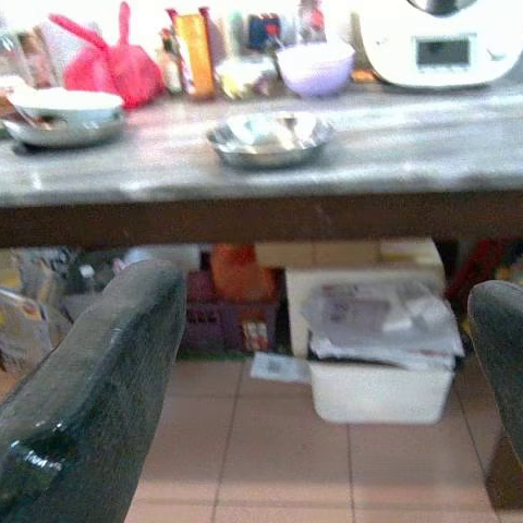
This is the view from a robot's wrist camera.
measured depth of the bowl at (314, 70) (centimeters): 78
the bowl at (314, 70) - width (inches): 5
